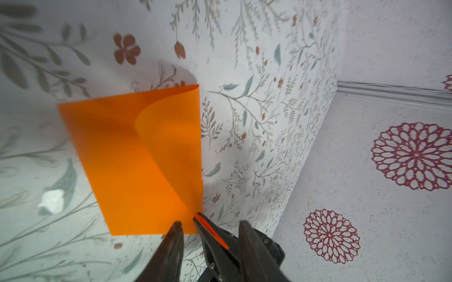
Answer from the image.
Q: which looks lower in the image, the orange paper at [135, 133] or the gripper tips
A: The gripper tips.
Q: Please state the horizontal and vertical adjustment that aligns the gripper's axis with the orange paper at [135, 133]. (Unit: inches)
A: Left by 2.2 inches; up by 1.5 inches.
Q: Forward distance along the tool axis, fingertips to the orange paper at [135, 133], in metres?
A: 0.046 metres.
